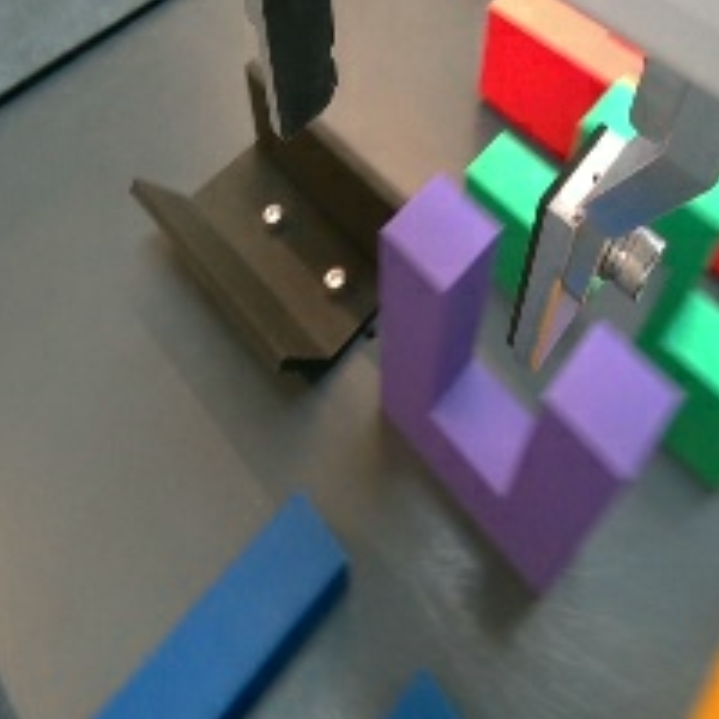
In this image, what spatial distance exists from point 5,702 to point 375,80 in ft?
1.058

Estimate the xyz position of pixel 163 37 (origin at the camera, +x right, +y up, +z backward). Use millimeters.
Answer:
(-142, 175, -400)

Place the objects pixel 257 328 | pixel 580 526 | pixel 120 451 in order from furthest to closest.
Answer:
1. pixel 120 451
2. pixel 257 328
3. pixel 580 526

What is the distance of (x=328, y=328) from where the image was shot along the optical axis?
0.290 metres

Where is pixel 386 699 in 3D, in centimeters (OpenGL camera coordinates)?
(1.1, -10.2, -22.9)

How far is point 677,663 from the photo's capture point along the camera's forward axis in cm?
23.0

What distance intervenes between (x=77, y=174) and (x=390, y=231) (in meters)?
0.247

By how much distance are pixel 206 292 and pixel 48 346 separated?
0.083 metres

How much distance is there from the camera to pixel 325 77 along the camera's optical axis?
0.525 feet

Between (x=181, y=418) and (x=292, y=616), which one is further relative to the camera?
(x=181, y=418)

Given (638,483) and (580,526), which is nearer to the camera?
(580,526)

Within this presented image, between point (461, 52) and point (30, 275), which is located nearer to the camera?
point (30, 275)

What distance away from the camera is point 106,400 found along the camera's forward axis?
0.285 m

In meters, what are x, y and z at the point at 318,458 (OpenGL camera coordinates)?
(-0.019, -0.035, -0.270)

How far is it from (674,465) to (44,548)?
29.1 cm

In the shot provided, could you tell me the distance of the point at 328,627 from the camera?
0.787 feet

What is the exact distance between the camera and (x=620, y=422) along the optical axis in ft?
0.536

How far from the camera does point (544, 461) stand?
0.186 m

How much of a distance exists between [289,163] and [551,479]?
0.684 feet

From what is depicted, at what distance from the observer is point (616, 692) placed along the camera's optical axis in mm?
226

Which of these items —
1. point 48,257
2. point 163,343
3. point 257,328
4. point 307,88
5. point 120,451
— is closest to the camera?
point 307,88

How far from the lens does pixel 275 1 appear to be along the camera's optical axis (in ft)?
0.455

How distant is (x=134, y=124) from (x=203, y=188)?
7.5 centimetres
